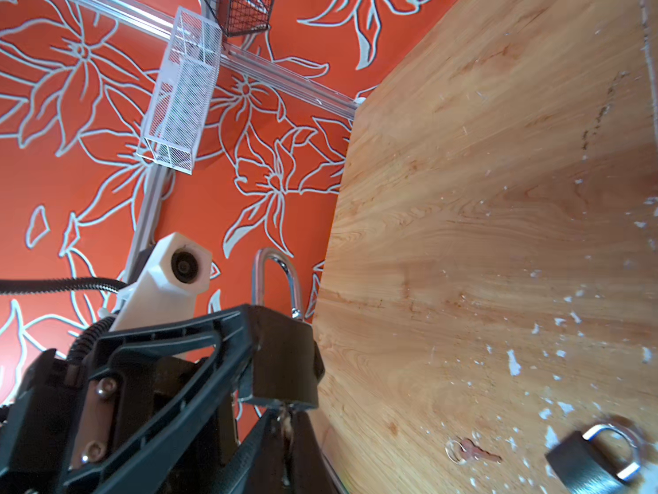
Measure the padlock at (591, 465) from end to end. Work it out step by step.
Actual size ≈ 5.1 cm
Edges: (565, 486), (633, 432)
Size in the image = sqrt((633 - 565)^2 + (486 - 432)^2) = 87 px
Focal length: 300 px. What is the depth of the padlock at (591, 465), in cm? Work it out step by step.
Depth = focal length * actual size / size in the image = 300 * 5.1 / 87 = 17.6 cm
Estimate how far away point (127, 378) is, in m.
0.116
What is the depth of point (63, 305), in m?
0.629
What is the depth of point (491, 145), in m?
0.332
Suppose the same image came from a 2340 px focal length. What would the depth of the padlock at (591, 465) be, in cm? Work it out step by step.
Depth = focal length * actual size / size in the image = 2340 * 5.1 / 87 = 137.2 cm
